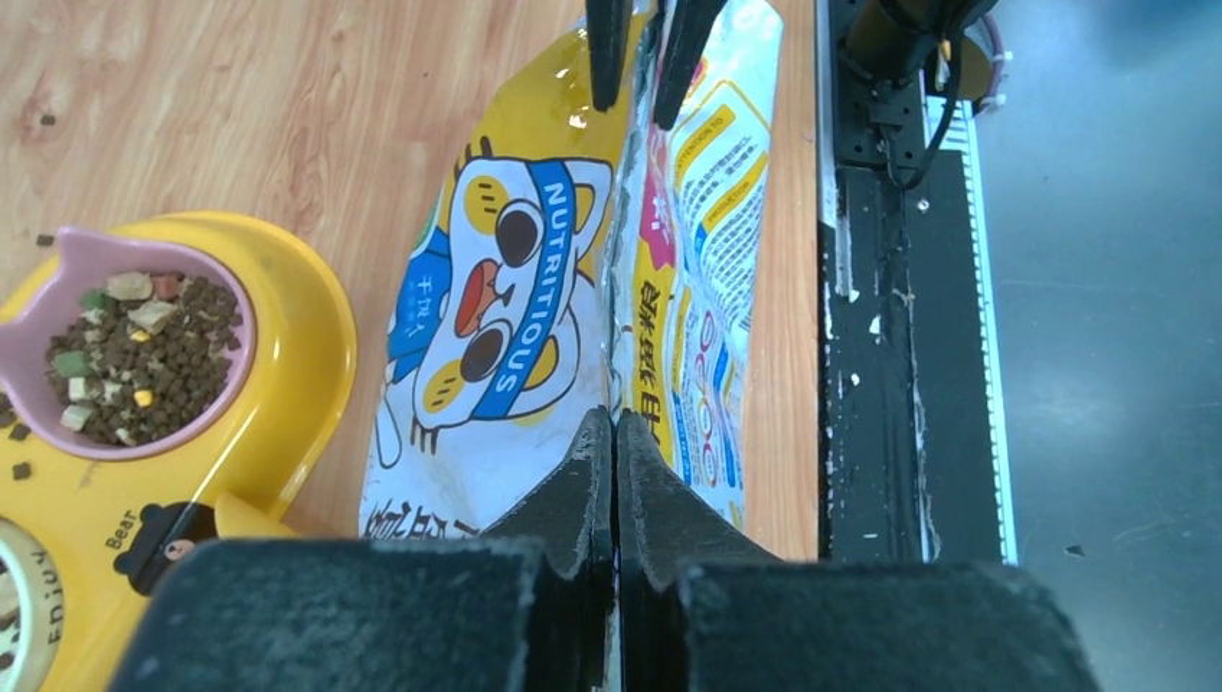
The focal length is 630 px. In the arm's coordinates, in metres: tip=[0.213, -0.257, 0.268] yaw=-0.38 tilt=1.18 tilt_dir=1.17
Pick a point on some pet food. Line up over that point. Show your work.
Pet food: at (137, 359)
Where the gripper would land: (597, 492)
Error right in the image ≈ -0.266 m
Error up in the image ≈ 0.066 m
Image right, in the arm's axes = (cos(yaw), sin(yaw)) = (cos(-0.38), sin(-0.38)) = (0.929, -0.371)
Image up, in the arm's axes = (-sin(yaw), cos(yaw)) = (0.371, 0.929)
Move = error right × image right + error up × image up = -0.266 × (0.929, -0.371) + 0.066 × (0.371, 0.929) = (-0.223, 0.160) m
Target = tip + move = (0.213, -0.257) + (-0.223, 0.160) = (-0.010, -0.097) m
Length of the move = √((-0.223)² + 0.160²) = 0.274 m
Already lined up (within 0.02 m)? 0.274 ≥ 0.02, so no
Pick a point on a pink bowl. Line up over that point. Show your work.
Pink bowl: at (100, 255)
Where the gripper would land: (597, 492)
Error right in the image ≈ -0.293 m
Error up in the image ≈ 0.125 m
Image right, in the arm's axes = (cos(yaw), sin(yaw)) = (cos(-0.38), sin(-0.38)) = (0.929, -0.371)
Image up, in the arm's axes = (-sin(yaw), cos(yaw)) = (0.371, 0.929)
Move = error right × image right + error up × image up = -0.293 × (0.929, -0.371) + 0.125 × (0.371, 0.929) = (-0.226, 0.225) m
Target = tip + move = (0.213, -0.257) + (-0.226, 0.225) = (-0.013, -0.032) m
Length of the move = √((-0.226)² + 0.225²) = 0.319 m
Already lined up (within 0.02 m)? 0.319 ≥ 0.02, so no
